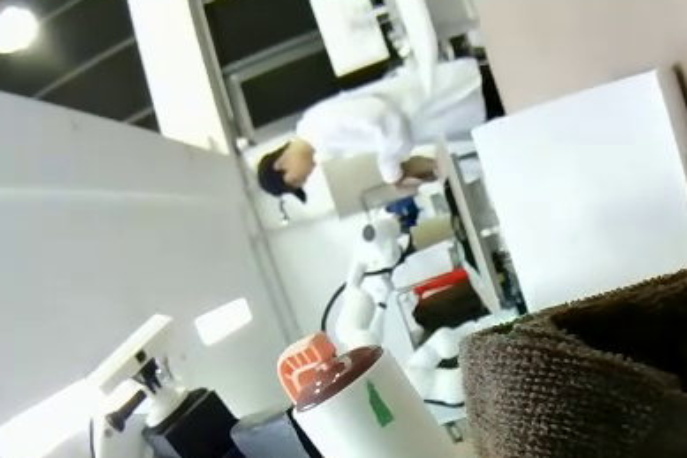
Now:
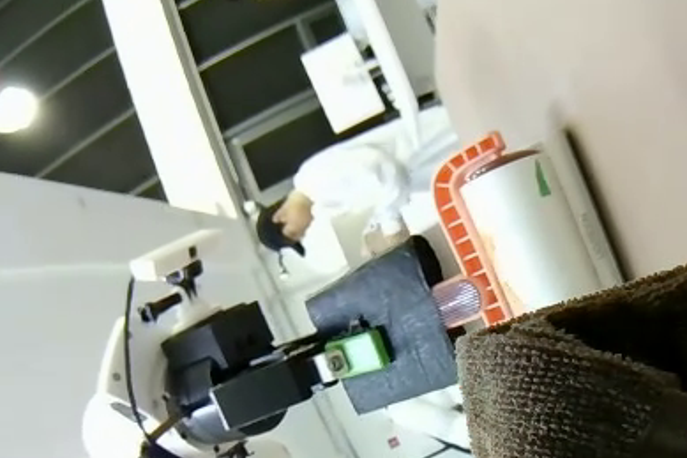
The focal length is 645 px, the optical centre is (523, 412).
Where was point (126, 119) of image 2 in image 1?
[126, 47]
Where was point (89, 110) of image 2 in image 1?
[89, 36]
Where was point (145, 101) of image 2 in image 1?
[146, 31]
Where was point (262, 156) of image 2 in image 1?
[259, 95]
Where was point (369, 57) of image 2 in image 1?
[379, 3]
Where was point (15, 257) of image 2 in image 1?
[3, 177]
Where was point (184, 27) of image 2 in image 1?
out of view
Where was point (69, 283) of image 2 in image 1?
[56, 208]
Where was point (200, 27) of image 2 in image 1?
out of view
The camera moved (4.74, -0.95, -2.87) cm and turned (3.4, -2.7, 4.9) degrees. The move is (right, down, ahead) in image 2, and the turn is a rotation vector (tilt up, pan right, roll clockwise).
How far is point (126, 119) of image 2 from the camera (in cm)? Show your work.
Match in image 1: (126, 47)
Lens distortion: too large to triangulate
Estimated depth ≈ 475.7 cm
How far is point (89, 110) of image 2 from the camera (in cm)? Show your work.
Match in image 1: (89, 36)
Lens distortion: too large to triangulate
Estimated depth ≈ 465.5 cm
